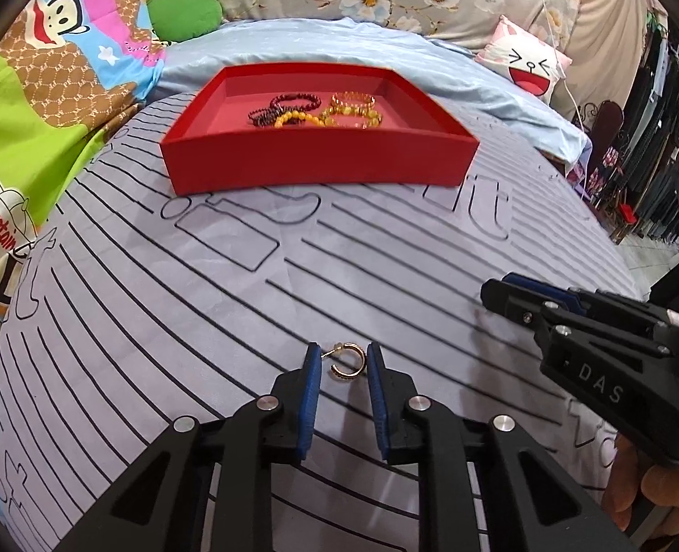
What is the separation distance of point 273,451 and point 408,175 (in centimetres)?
20.7

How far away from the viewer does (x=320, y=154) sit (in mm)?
181

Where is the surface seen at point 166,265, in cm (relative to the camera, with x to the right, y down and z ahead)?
(-10.8, -0.7, 15.1)

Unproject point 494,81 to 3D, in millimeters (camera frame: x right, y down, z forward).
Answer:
(464, -586, 591)

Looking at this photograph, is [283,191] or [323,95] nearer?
[283,191]

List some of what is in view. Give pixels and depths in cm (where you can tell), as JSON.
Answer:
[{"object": "striped sheet", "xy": [170, 310], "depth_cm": 13.6}, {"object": "gold hoop earring", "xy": [348, 366]}]

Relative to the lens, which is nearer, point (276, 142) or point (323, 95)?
point (276, 142)

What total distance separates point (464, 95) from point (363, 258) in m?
0.55

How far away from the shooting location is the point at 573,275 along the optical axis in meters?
0.19

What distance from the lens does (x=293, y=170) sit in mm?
190

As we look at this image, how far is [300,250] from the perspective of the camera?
0.17 metres

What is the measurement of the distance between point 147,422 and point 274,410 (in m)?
0.09

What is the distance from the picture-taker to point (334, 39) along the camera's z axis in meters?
0.55

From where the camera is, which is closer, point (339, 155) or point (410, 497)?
point (410, 497)

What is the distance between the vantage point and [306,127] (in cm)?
16.2

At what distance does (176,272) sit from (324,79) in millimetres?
331

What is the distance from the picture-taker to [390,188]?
21.2 cm

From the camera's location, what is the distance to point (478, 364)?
0.451ft
